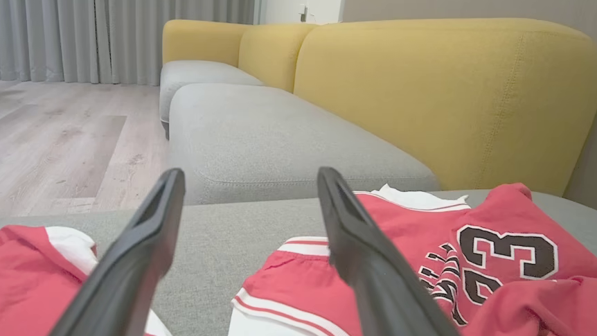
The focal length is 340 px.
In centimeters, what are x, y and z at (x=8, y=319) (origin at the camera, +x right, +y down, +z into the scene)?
(-17.3, 9.2, 18.0)

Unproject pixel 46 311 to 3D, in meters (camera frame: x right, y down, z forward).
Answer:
(-0.156, 0.091, 0.192)

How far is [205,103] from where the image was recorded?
1.072m

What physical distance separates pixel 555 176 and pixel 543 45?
0.305m

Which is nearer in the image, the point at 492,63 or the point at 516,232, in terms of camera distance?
the point at 516,232

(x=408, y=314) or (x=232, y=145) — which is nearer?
(x=408, y=314)

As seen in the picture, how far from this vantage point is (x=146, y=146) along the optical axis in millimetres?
1629

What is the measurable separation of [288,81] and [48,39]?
2.625 metres

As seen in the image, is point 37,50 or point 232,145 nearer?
point 232,145

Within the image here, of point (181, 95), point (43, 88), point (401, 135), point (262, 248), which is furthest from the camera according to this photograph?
point (43, 88)

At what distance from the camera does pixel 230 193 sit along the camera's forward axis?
0.611 m

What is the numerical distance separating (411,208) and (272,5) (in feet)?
9.256

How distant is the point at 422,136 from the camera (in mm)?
902

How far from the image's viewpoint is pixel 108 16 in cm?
293.2

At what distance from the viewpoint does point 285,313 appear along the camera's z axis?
0.850 feet

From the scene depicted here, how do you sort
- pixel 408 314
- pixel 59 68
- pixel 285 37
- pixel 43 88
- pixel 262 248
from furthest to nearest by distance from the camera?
pixel 59 68
pixel 43 88
pixel 285 37
pixel 262 248
pixel 408 314

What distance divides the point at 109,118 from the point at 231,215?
1.990 metres

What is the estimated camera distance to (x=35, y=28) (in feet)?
8.956

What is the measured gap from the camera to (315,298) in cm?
27.3

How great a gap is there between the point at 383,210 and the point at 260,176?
272 millimetres

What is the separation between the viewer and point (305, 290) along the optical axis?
10.99 inches

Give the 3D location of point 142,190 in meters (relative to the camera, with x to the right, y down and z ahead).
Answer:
(-0.579, 0.087, 1.198)

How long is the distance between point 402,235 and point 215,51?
2.574 meters
